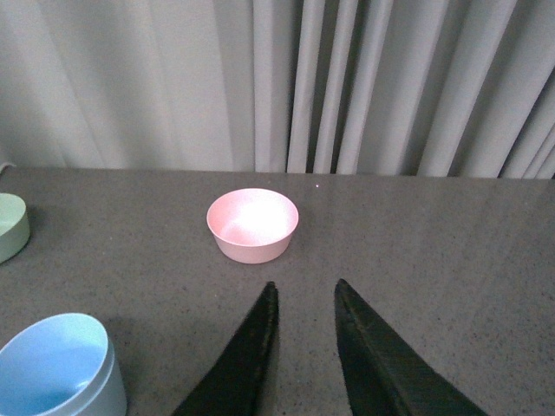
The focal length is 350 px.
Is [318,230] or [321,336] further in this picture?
[318,230]

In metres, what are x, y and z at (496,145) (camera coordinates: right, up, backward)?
(0.370, 0.114, -0.579)

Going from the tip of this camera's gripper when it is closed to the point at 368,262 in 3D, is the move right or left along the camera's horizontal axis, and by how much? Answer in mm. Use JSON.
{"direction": "right", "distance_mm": 110}

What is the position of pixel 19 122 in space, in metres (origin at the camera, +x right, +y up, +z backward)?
(-0.439, 0.153, -0.581)

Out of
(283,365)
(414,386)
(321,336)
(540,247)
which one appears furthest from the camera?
(540,247)

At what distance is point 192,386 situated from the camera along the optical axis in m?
0.313

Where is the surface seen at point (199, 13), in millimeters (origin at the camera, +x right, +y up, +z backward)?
(-105, 269, -464)

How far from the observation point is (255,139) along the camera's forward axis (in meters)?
0.583

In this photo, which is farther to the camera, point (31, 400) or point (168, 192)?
point (168, 192)

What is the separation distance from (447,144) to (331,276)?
33.7cm

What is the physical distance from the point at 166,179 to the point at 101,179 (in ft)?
0.372

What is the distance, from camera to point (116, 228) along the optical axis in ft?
1.609

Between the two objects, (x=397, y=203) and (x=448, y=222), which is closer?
(x=448, y=222)

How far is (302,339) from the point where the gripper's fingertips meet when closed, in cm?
27.7

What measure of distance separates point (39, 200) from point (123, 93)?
0.708 ft

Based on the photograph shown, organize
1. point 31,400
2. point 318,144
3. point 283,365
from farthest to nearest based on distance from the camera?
point 318,144, point 283,365, point 31,400

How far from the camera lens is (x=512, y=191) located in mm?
592

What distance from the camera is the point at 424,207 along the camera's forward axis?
0.547m

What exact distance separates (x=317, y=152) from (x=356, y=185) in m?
0.088

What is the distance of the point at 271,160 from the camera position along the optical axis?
60.3 centimetres

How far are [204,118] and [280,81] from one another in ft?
0.457

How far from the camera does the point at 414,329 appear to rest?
366 mm

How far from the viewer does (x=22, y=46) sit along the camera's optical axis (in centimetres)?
49.5

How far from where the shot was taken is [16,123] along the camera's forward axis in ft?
1.913

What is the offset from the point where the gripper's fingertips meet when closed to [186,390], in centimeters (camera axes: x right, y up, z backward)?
(-9.1, -13.9, -21.0)

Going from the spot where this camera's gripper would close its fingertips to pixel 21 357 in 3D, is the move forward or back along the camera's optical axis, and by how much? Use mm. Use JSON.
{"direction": "forward", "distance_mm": 149}

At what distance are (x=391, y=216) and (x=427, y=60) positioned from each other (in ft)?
0.770
